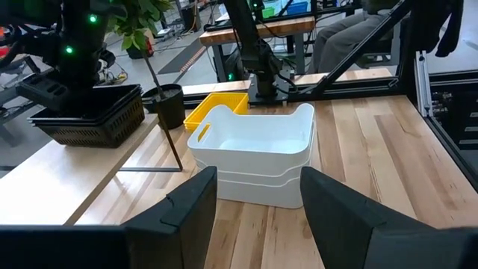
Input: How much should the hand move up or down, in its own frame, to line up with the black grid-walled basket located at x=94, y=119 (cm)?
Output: down: 4.0 centimeters
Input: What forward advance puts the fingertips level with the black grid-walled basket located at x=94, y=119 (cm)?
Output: roughly 24.0 centimeters
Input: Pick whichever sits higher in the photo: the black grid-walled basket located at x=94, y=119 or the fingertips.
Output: the black grid-walled basket located at x=94, y=119
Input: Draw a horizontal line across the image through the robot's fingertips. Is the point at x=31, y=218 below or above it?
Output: below
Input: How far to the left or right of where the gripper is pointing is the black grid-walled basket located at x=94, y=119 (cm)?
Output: left: 22.4 centimeters
